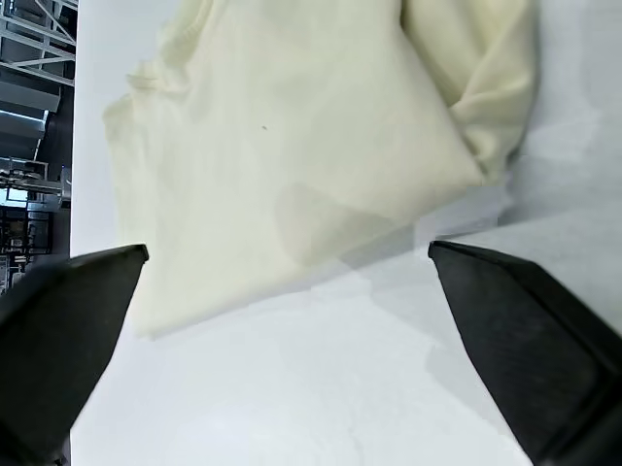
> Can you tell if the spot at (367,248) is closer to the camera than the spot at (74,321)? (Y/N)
N.
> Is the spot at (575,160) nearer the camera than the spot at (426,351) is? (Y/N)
Y.
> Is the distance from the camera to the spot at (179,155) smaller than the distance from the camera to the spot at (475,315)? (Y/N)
N.
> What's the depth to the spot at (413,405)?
10.8 centimeters.
